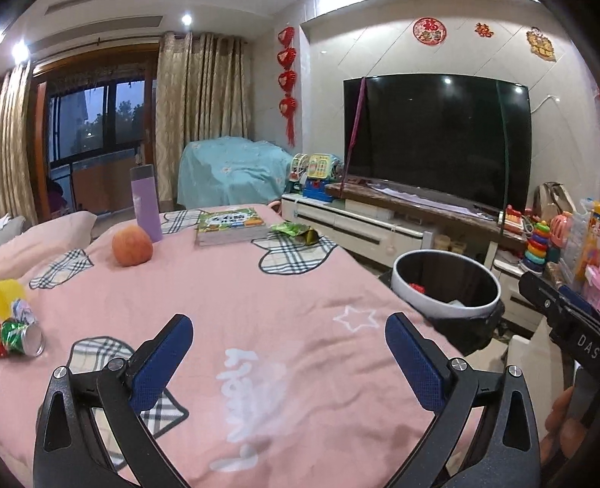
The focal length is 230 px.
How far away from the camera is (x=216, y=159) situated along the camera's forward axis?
1.861 m

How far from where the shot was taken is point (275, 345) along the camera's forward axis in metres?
0.240

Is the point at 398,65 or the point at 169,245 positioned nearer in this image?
the point at 169,245

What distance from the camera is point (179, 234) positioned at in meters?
0.547

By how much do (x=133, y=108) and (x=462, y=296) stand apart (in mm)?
4161

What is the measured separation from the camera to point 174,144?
6.576 ft

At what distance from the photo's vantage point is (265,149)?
194.9 cm

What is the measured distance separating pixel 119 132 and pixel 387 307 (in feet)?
13.274

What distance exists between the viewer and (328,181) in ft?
5.342

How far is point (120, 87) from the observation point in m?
2.137

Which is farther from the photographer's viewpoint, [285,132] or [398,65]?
[285,132]

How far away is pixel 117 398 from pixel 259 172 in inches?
73.68

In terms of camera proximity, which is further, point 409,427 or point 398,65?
point 398,65

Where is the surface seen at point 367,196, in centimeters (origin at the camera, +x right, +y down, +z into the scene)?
(38.7, -27.1, 129.0)

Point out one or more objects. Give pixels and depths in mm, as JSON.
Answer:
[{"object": "green wrapper", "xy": [296, 230], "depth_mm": 517}, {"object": "round trash bin", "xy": [416, 301], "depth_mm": 286}, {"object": "book", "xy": [229, 226], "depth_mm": 526}, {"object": "covered chair", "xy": [229, 172], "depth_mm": 1759}, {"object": "pink-clothed table", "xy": [260, 294], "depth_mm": 334}, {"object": "purple bottle", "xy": [146, 203], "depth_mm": 465}]

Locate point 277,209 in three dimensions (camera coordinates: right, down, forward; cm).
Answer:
(-18.5, -28.5, 191.6)

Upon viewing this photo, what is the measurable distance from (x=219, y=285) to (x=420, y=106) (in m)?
1.346

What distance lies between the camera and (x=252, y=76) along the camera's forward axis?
2.252m
